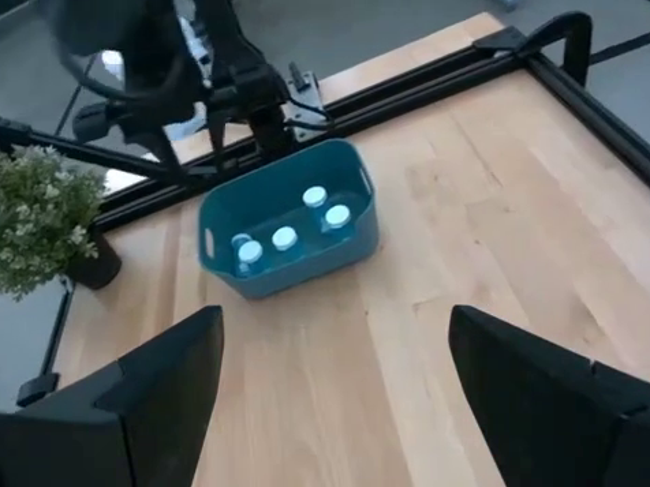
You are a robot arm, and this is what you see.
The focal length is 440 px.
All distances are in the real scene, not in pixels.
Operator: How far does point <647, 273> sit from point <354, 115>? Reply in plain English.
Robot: Somewhere around 41.1 cm.
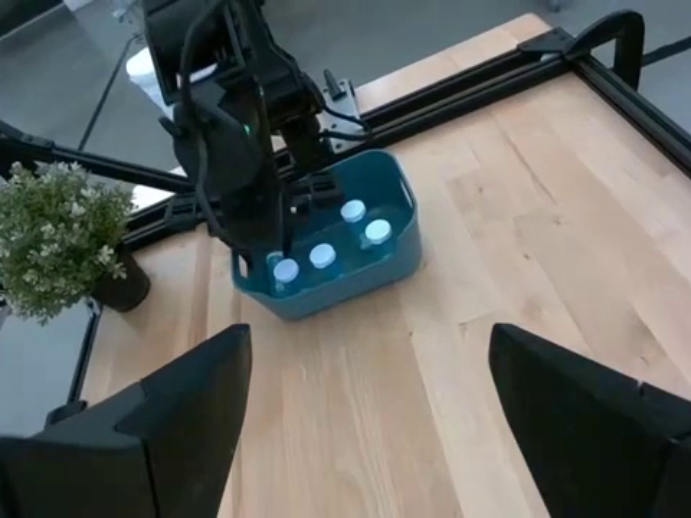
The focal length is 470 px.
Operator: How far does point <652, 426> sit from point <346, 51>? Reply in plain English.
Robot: Somewhere around 296.1 cm.
